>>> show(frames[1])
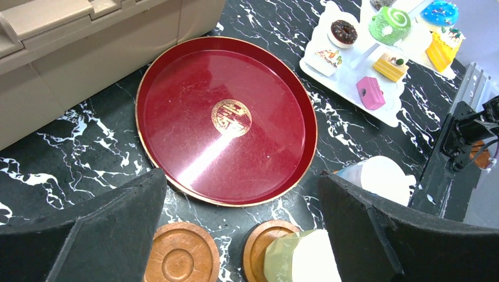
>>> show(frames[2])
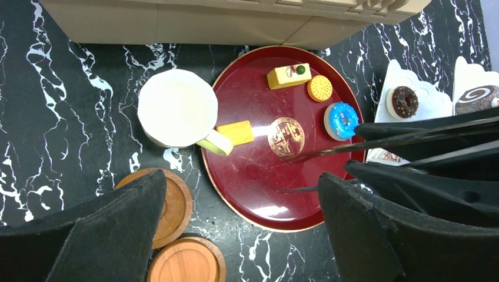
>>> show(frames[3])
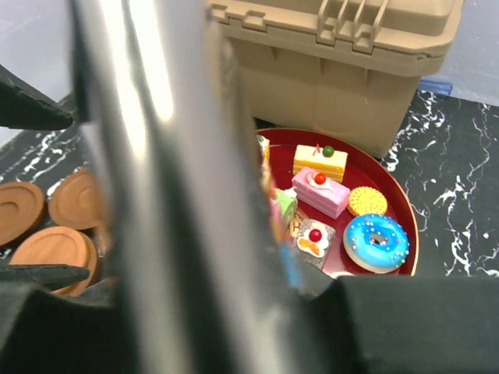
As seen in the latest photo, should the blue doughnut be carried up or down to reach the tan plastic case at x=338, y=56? up
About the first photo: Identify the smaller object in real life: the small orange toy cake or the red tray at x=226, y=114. the small orange toy cake
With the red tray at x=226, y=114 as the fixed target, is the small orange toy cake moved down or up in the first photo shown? down
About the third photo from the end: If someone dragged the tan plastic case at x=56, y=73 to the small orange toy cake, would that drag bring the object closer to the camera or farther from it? farther
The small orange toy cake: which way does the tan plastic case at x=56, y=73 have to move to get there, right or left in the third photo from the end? right
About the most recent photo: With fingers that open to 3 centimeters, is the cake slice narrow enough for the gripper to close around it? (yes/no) no
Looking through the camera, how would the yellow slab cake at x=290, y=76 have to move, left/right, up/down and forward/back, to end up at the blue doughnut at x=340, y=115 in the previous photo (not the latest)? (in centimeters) right 9.3 centimeters, down 5.9 centimeters, forward 3.6 centimeters
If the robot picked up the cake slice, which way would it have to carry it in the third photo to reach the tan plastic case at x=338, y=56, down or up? up
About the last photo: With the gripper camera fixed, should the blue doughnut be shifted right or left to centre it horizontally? left
